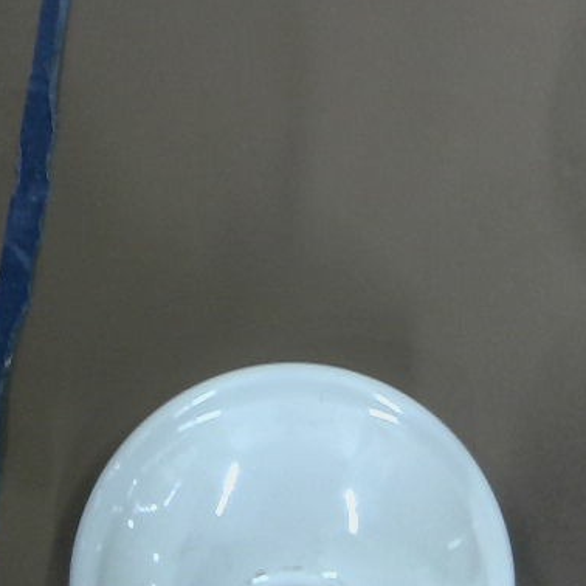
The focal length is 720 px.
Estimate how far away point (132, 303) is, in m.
0.190
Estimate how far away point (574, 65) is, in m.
0.191
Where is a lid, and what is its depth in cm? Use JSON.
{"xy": [289, 482], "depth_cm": 17.8}
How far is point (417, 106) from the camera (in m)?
0.191
